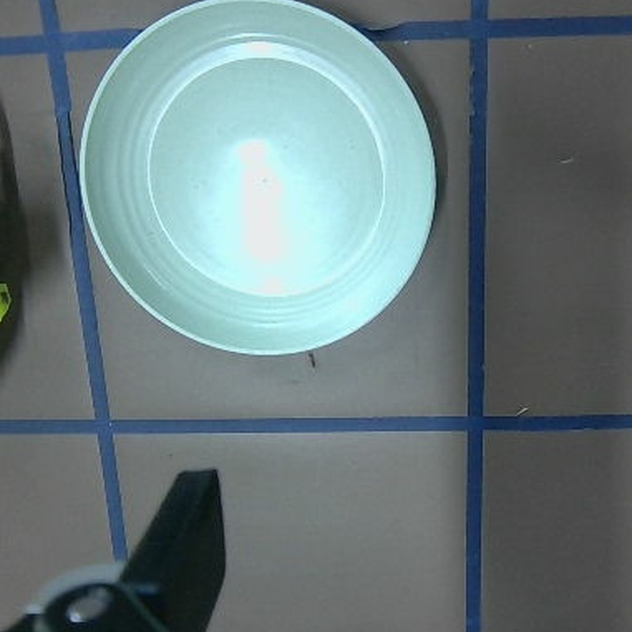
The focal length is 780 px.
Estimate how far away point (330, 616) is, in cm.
53.3
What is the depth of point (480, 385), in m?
0.483
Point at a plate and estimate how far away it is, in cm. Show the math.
Pixel: (257, 176)
Edges: (80, 175), (433, 175)
Span in the image = 433 - 80 = 353 px
Physical span ≈ 19.5 cm
Distance = focal length * physical span / span in the image = 780 * 19.5 / 353 = 43.1 cm
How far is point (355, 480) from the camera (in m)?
0.504
